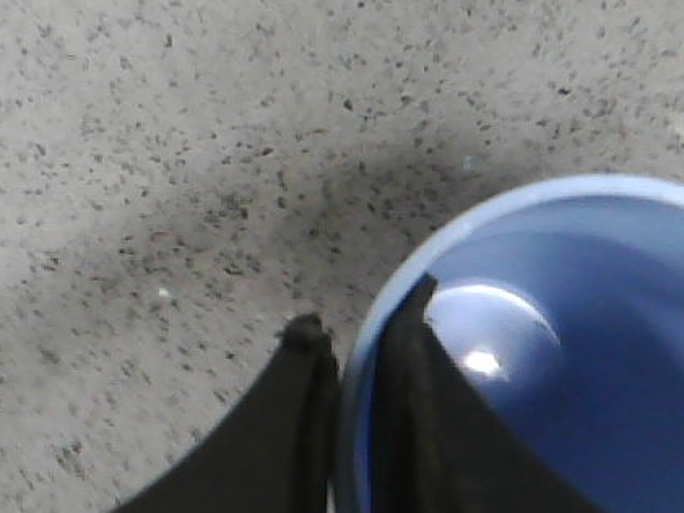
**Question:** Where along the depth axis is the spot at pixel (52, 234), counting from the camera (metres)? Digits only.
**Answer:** 0.220

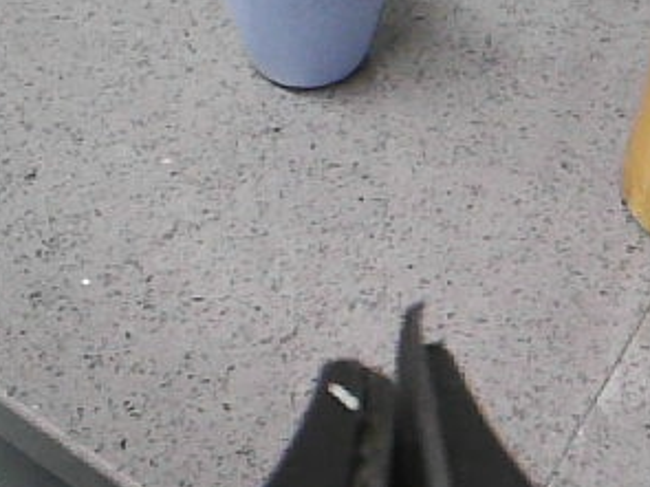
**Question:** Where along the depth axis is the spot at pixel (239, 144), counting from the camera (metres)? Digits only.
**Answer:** 0.446

